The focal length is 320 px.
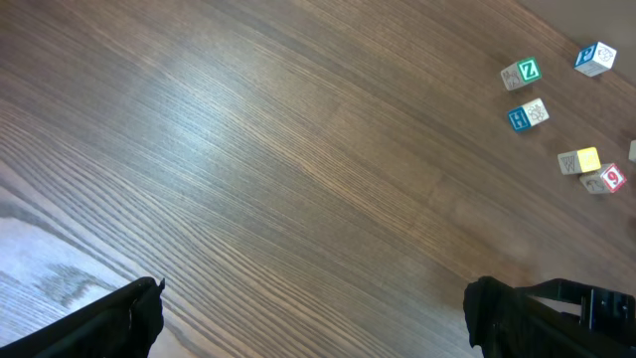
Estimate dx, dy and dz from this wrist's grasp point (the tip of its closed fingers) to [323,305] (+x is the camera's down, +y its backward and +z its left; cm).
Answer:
(11.7, -29.2, -0.6)

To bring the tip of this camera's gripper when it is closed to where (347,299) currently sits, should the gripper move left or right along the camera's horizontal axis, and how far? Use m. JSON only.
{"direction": "right", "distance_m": 0.035}

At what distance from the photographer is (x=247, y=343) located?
372mm

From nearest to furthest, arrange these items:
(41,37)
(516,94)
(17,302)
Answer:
(17,302) < (41,37) < (516,94)

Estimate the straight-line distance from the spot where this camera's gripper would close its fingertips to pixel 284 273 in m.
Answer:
0.303

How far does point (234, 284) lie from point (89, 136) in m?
0.241

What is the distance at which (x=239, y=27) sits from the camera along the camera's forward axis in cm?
41.2

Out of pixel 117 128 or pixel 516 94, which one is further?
pixel 516 94

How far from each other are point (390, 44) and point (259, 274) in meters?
0.345

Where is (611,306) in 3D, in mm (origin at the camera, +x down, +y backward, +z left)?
(122, -309, -283)

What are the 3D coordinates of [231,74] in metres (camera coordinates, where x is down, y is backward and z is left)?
(-0.133, -0.403, 0.110)

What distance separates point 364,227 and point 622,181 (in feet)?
1.171

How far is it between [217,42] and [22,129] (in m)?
0.244

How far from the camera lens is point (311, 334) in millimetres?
382

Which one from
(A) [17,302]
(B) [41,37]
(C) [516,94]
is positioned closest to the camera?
(A) [17,302]

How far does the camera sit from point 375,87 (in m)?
0.428

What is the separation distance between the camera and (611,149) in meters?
0.469

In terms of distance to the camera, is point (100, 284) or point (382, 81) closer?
point (100, 284)

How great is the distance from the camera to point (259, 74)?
0.408 metres

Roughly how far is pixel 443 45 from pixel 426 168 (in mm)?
178

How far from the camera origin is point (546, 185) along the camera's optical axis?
0.448 metres

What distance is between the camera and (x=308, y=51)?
42.1cm

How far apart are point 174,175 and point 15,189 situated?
0.561 ft

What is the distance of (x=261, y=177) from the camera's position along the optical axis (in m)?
0.394

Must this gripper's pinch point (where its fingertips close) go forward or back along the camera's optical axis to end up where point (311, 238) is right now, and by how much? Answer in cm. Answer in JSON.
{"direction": "forward", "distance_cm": 29.9}

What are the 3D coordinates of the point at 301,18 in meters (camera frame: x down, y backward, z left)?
(-0.214, -0.425, 0.023)
